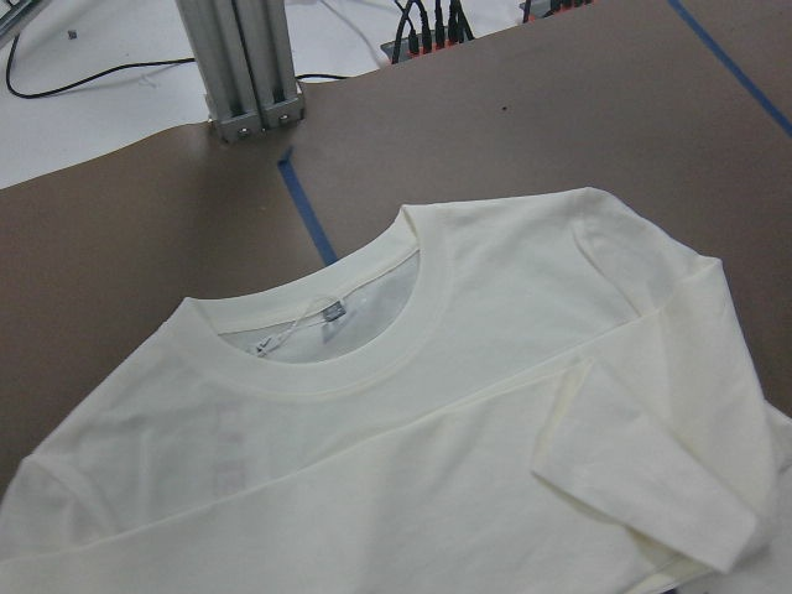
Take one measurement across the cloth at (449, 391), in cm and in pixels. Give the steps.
Physical size ≈ 41.3 cm
Endpoints: (94, 391), (760, 391)
Apparent size = 760 - 94 = 666 px
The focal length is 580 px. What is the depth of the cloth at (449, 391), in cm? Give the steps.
Distance = focal length * physical size / apparent size = 580 * 41.3 / 666 = 36.0 cm
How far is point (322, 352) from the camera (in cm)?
37.5
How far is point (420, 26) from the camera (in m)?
0.59
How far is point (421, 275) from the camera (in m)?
0.40
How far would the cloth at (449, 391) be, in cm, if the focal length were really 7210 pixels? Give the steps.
Distance = focal length * physical size / apparent size = 7210 * 41.3 / 666 = 447.1 cm
